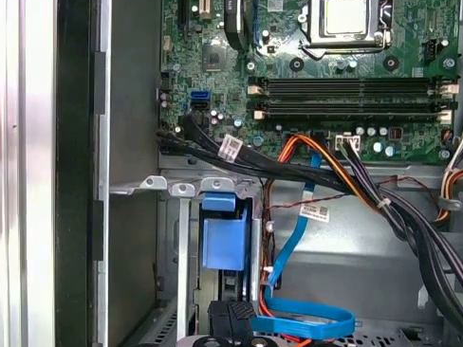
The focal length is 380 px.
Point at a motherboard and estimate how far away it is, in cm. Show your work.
Location: (322, 40)
Edges: (161, 45), (457, 52)
Apparent size = √((457 - 161)² + (52 - 45)²) = 296 px
Real size ≈ 24.5 cm
Depth = focal length × real size / apparent size = 380 × 24.5 / 296 = 31.5 cm
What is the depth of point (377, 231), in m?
0.331
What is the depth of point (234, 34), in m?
0.267
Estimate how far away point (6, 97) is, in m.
0.395
